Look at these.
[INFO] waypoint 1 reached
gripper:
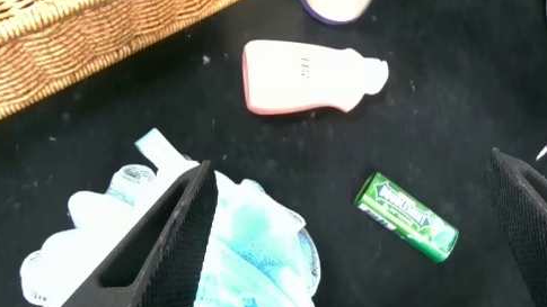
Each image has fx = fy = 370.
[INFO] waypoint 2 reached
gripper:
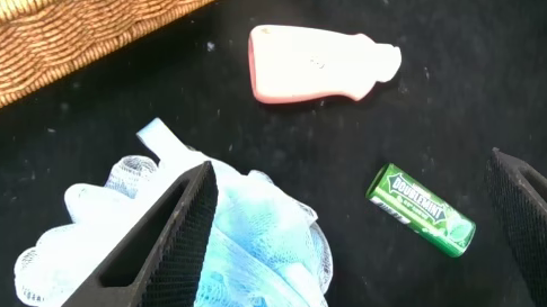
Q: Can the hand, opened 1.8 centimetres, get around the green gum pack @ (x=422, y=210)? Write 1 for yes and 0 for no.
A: 0
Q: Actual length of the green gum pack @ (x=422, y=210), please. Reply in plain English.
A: About 8.3 centimetres, I think.
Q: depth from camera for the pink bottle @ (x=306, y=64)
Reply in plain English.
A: 24.9 centimetres.
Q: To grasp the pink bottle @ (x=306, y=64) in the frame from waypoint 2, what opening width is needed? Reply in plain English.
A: Around 4.7 centimetres, I'd say.
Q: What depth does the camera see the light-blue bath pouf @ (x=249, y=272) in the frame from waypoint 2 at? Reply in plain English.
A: Approximately 13.4 centimetres.
